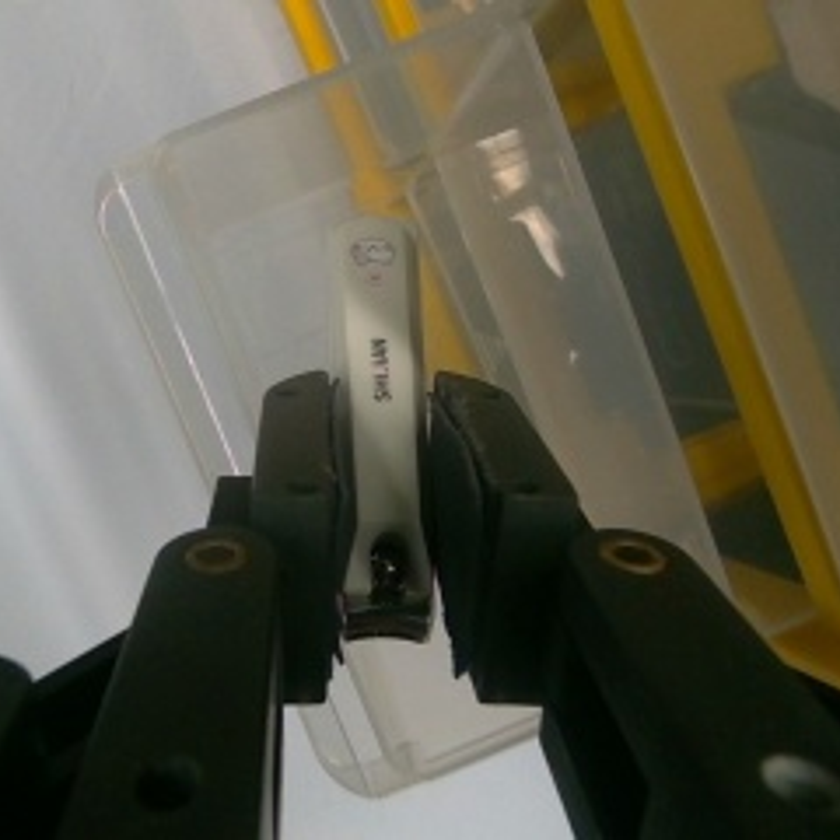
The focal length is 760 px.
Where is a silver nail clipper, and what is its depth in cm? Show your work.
Location: (379, 435)
Edges: (380, 218), (389, 638)
Size in the image = √((389 − 380)² + (638 − 218)²) = 420 px
Real size ≈ 5.8 cm
Depth = focal length × real size / size in the image = 760 × 5.8 / 420 = 10.5 cm
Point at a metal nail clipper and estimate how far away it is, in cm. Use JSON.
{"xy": [379, 376], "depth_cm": 10.2}
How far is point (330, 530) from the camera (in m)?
0.080
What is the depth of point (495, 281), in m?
0.200
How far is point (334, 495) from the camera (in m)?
0.082
